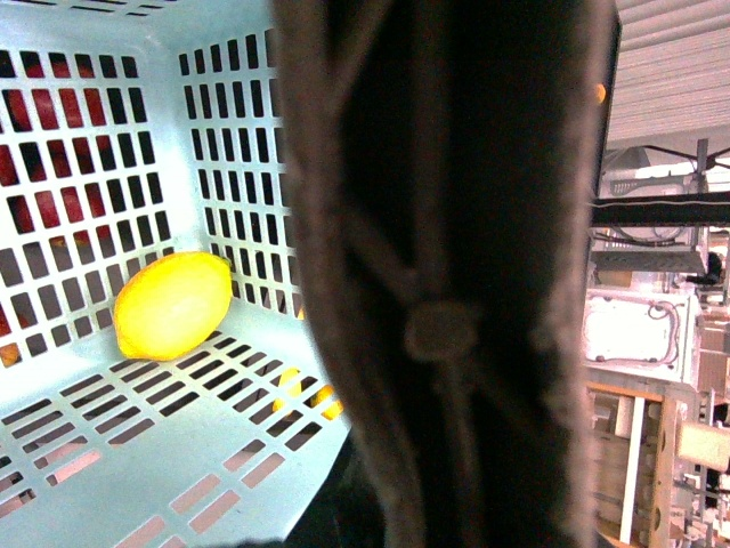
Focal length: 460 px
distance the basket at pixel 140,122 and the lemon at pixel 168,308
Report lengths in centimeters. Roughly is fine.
about 12 centimeters
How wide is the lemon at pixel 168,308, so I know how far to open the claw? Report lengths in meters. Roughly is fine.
about 0.07 meters
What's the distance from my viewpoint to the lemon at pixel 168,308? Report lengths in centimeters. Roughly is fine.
about 28 centimeters
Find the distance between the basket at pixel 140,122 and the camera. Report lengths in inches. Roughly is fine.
about 11 inches
